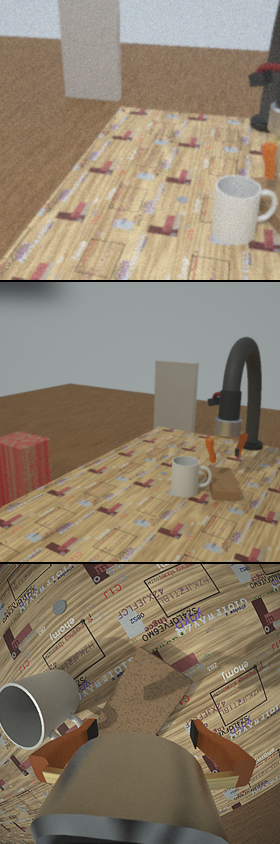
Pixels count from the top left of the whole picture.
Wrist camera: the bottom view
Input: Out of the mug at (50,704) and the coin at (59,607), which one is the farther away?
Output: the coin
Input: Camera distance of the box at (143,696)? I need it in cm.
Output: 20.2 cm
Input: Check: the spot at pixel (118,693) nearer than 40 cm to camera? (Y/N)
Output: Y
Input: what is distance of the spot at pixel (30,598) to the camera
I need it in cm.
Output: 19.6 cm
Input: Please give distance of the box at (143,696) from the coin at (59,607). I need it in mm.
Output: 172 mm
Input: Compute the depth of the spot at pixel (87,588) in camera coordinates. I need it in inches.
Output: 7.5 in
